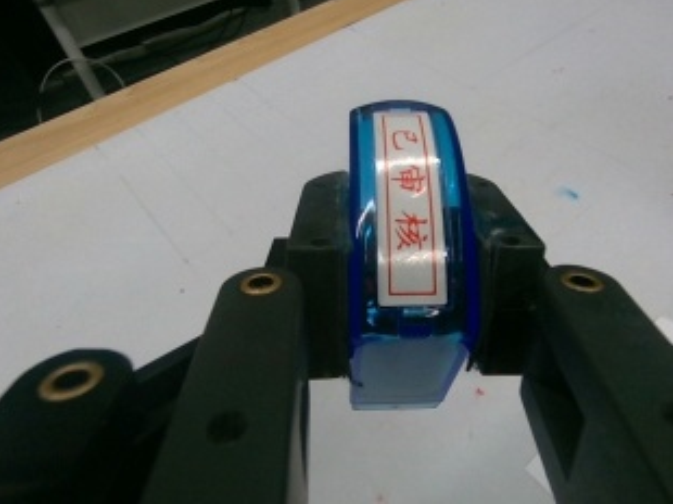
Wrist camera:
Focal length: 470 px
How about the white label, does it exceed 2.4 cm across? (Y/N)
N.

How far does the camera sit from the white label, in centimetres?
8.8 cm.

